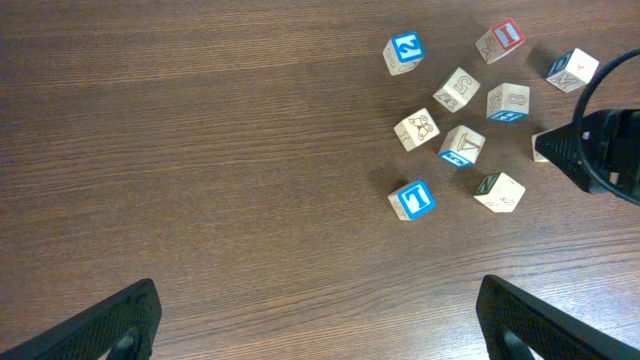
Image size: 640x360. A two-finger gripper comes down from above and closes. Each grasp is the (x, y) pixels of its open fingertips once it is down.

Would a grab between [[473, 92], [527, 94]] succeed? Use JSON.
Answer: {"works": true}

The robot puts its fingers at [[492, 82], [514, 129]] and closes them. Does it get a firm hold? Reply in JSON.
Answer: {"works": true}

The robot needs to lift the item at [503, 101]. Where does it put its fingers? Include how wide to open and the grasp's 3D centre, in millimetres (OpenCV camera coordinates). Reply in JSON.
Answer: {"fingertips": [[497, 77], [504, 137]], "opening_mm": 70, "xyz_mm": [202, -84, 363]}

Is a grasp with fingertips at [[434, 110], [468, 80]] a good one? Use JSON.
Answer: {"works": true}

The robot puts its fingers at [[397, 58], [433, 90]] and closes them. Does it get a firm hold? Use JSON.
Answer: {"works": false, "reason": "finger_hits_object"}

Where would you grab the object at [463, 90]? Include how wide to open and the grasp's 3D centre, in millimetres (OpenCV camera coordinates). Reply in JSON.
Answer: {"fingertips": [[431, 79], [469, 109]], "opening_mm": 54, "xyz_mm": [144, -97, 360]}

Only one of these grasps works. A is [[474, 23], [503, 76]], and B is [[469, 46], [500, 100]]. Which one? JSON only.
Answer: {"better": "A", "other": "slips"}

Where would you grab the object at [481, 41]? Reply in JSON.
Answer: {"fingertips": [[492, 19], [496, 76]]}

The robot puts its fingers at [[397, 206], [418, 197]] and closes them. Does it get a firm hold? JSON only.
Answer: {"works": false, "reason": "too_narrow"}

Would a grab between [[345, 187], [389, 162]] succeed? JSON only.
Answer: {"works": false, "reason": "misses"}

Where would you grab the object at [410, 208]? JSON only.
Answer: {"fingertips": [[386, 226], [433, 182]]}

